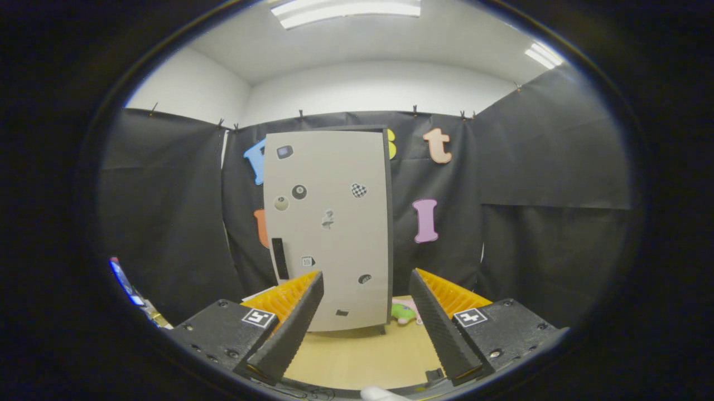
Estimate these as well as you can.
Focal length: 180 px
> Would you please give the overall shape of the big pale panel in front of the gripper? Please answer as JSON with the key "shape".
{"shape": "upright rectangle"}
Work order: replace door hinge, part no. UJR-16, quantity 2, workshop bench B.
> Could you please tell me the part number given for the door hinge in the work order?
The part number for the door hinge is UJR-16.
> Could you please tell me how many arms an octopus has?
An octopus has eight arms.
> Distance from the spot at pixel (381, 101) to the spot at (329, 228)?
1157 mm.
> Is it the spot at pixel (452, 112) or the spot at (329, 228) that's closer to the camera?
The spot at (329, 228).
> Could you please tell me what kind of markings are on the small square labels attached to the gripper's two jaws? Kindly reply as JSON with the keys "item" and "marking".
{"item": "square labels on the gripper", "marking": "black and white blocky patterns"}
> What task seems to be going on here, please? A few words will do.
Possibly reaching towards the pale door
